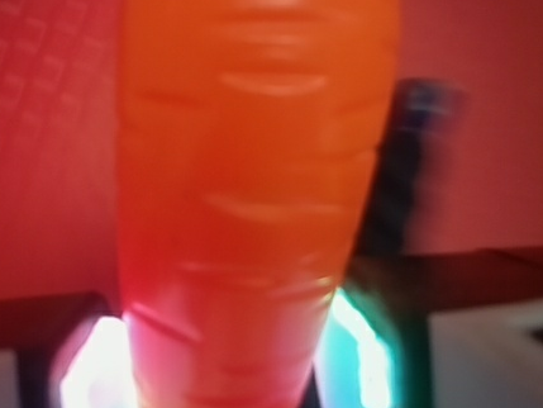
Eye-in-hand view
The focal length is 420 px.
- is the surface at column 452, row 243 further away than 2 in from cam
Return a boolean.
= true
- Give the depth of the surface at column 75, row 104 relative to the camera. Measure in inches. Digits only.
= 4.3
- Checking: how far is the surface at column 22, row 228 from the surface at column 75, row 104 in inches? Digits only.
= 1.5
